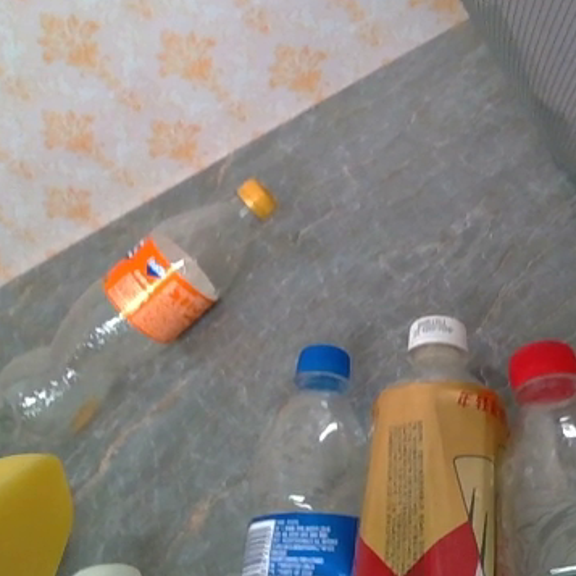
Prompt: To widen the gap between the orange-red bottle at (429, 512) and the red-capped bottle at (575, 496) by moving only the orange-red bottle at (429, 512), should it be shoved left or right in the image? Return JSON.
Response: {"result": "left"}

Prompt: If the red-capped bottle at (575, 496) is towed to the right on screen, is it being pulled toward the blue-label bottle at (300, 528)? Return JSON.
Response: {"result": "no"}

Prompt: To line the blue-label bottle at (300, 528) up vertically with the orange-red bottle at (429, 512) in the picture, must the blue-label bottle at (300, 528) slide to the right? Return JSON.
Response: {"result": "yes"}

